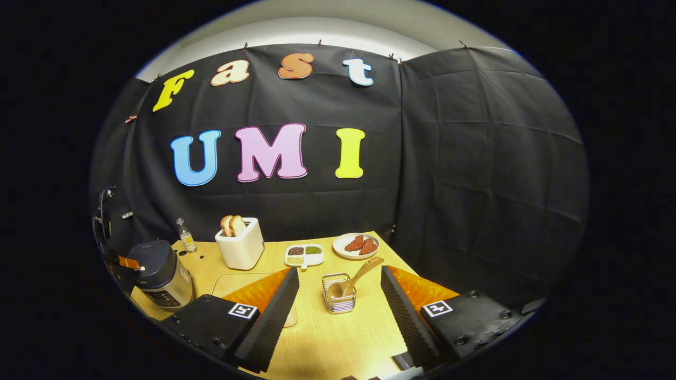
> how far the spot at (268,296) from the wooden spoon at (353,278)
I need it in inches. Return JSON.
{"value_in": 12.2}
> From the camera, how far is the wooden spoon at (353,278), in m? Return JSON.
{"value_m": 0.347}
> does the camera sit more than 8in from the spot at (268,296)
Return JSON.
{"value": false}
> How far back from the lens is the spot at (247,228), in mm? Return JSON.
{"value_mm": 561}
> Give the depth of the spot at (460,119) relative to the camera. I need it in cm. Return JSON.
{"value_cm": 65.3}
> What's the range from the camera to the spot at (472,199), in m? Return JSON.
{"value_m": 0.654}
